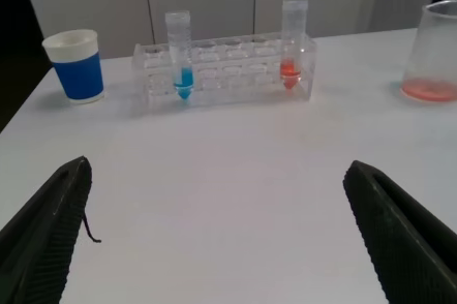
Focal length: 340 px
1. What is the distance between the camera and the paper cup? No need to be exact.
45 cm
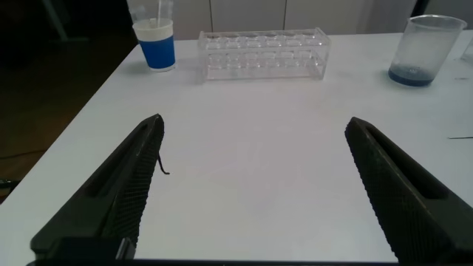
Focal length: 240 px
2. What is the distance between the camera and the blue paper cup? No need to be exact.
45 cm
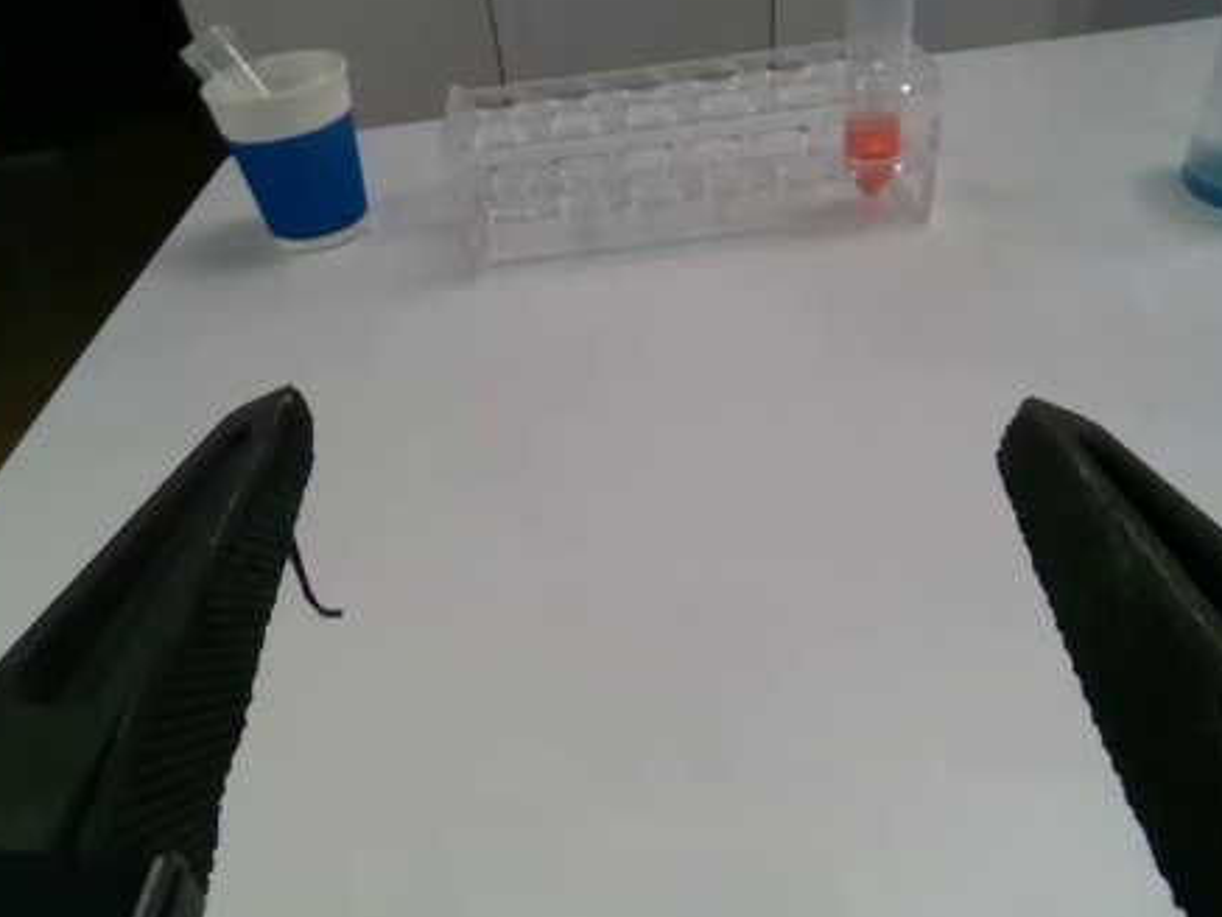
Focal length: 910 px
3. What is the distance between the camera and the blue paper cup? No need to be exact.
46 cm
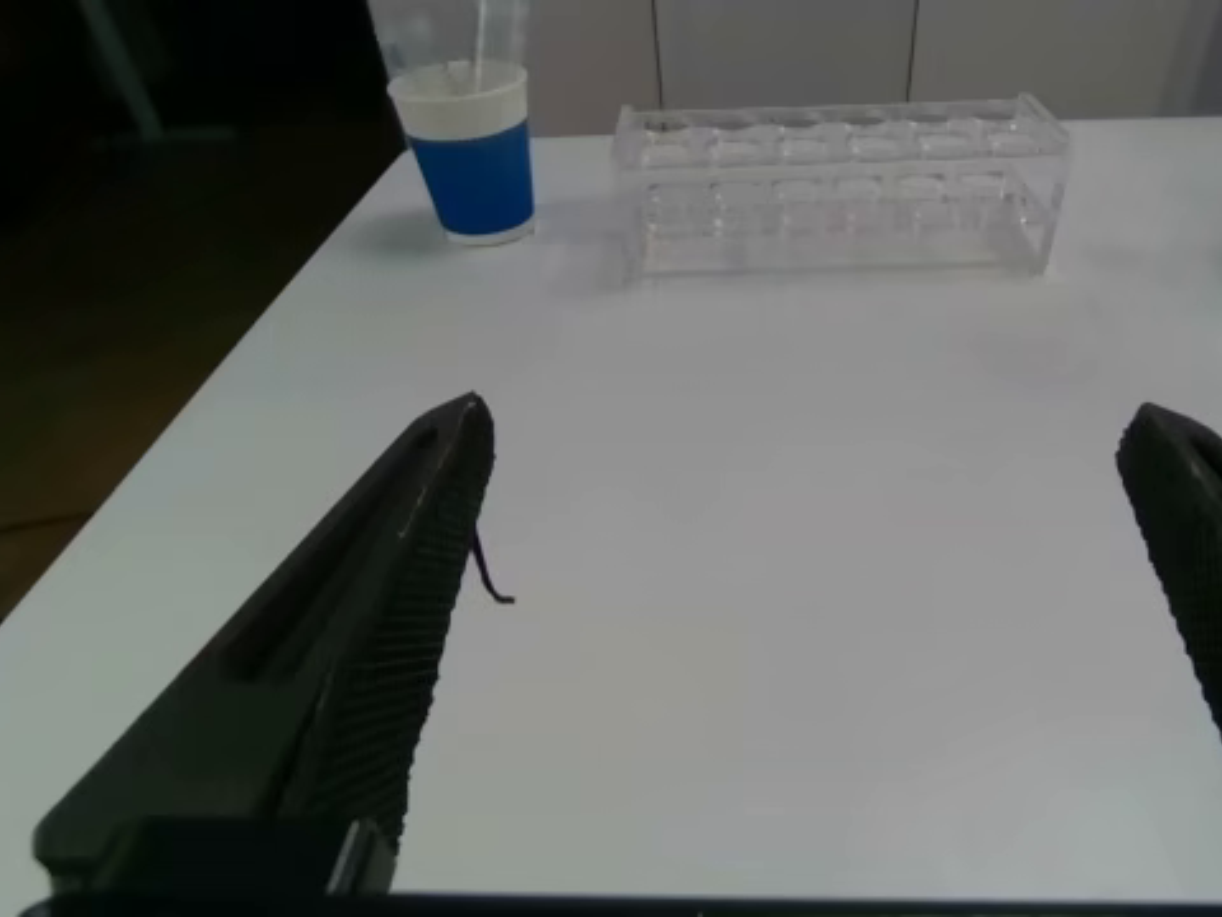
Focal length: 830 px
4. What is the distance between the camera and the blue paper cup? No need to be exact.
44 cm
